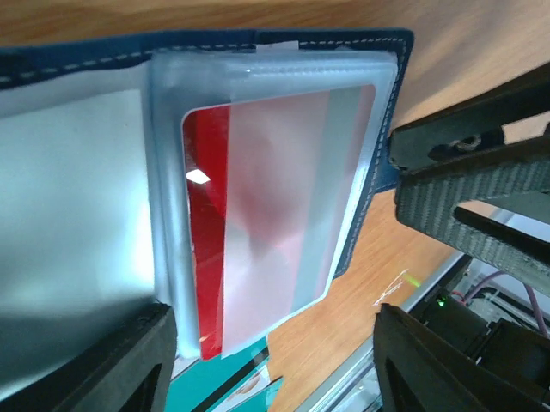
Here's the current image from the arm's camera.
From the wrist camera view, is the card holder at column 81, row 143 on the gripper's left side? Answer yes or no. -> yes
